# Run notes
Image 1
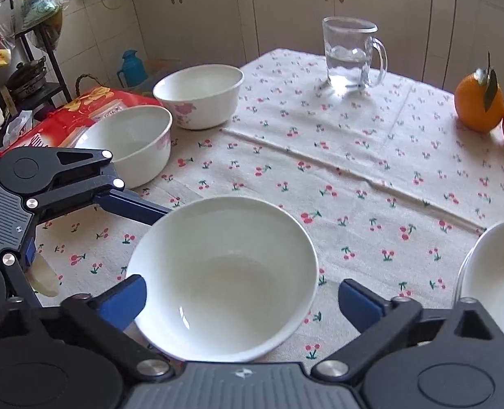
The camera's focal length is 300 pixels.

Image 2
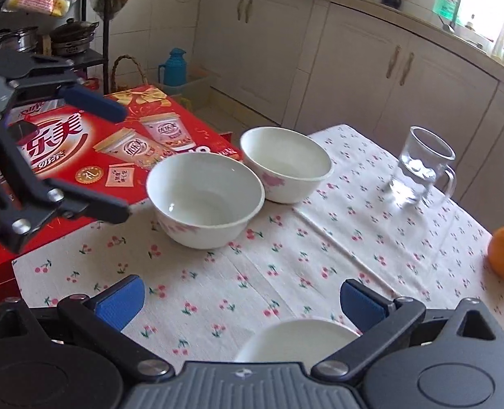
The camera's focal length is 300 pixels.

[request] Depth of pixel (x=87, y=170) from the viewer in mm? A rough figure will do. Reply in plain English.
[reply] That's 374 millimetres.
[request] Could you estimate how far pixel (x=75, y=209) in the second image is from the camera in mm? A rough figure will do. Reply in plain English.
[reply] 143 millimetres or so.
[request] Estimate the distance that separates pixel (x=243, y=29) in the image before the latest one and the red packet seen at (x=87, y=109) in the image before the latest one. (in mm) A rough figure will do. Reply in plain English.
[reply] Roughly 992 millimetres in a straight line.
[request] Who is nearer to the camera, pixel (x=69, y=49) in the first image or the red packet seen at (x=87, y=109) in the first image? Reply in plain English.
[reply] the red packet seen at (x=87, y=109) in the first image
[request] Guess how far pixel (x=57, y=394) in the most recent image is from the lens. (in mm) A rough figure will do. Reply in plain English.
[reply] The camera is 39 millimetres from pixel (x=57, y=394) in the most recent image.
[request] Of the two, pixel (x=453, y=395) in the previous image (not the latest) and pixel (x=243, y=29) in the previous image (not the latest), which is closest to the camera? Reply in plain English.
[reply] The closer one is pixel (x=453, y=395) in the previous image (not the latest).
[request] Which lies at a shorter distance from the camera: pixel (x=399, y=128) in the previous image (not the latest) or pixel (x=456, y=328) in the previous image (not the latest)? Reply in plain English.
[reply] Pixel (x=456, y=328) in the previous image (not the latest) is nearer.
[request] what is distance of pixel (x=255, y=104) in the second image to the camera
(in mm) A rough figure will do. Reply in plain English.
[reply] The depth is 1562 millimetres.
